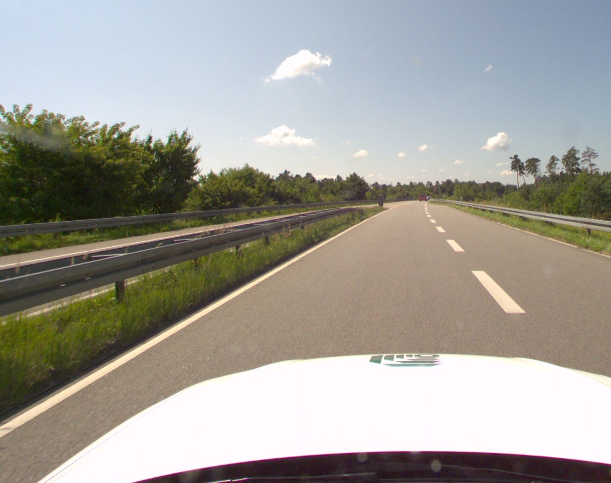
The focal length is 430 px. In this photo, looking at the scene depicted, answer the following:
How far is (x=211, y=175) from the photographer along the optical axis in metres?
43.4

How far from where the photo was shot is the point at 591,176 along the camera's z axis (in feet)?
198

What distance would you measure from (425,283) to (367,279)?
1112 millimetres

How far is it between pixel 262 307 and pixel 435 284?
2.84m

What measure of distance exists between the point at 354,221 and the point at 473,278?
15893 mm

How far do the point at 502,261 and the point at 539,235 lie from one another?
6649 millimetres

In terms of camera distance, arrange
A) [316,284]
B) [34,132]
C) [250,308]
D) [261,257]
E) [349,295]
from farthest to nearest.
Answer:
[34,132] → [261,257] → [316,284] → [349,295] → [250,308]

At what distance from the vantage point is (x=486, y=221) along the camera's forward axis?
22951 millimetres

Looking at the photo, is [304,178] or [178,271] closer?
[178,271]

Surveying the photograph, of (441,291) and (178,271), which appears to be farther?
(178,271)

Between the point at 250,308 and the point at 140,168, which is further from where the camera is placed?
the point at 140,168

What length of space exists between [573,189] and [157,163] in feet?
191

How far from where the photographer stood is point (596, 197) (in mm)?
48379

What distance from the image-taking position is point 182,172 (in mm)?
27129

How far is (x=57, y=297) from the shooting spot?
487 centimetres

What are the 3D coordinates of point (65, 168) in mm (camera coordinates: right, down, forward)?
(-9318, -3046, 19507)

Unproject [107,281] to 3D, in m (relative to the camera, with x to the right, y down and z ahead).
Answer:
(-2.14, 0.41, 5.53)

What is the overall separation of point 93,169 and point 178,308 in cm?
1670

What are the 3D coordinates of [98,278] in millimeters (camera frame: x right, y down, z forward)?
(-2180, 359, 5399)

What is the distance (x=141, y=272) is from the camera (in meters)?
6.14

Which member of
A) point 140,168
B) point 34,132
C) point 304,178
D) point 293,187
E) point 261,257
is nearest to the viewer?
point 261,257

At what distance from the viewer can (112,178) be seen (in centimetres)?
2182

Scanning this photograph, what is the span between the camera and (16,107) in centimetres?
1993
